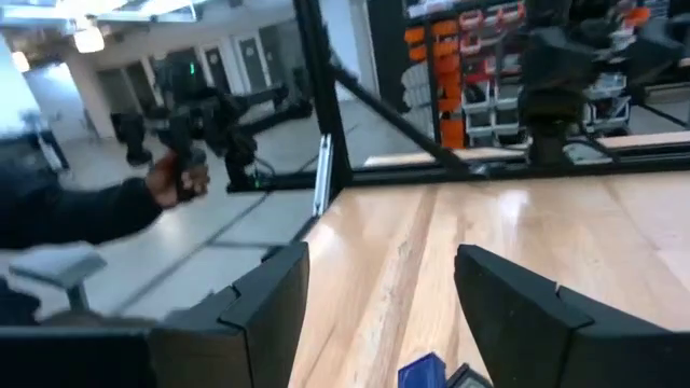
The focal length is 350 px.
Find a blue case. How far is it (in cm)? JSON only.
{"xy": [429, 365], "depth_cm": 25.2}
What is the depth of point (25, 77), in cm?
346.9
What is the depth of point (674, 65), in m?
0.341
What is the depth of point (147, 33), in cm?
368.2
